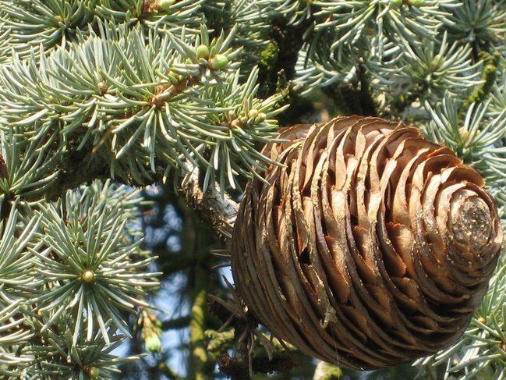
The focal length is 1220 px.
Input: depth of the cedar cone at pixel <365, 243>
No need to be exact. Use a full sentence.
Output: The distance between the lens and the cedar cone at pixel <365, 243> is 288 mm.
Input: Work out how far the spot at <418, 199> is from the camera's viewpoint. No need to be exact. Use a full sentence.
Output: The depth at the spot at <418, 199> is 289 mm.
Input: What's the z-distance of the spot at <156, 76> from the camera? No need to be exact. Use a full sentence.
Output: In this image, the depth of the spot at <156, 76> is roughly 283 mm.
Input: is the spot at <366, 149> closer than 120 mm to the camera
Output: no
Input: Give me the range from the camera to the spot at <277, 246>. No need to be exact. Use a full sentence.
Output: The distance from the camera to the spot at <277, 246> is 296 mm.
